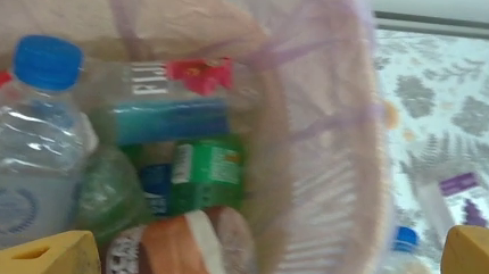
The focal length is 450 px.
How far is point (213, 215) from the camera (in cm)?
26.8
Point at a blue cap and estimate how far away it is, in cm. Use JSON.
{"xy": [47, 61], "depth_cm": 22.6}
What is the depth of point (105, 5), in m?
0.34
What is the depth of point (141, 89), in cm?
31.6
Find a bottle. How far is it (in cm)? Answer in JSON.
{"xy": [27, 149], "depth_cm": 23.5}
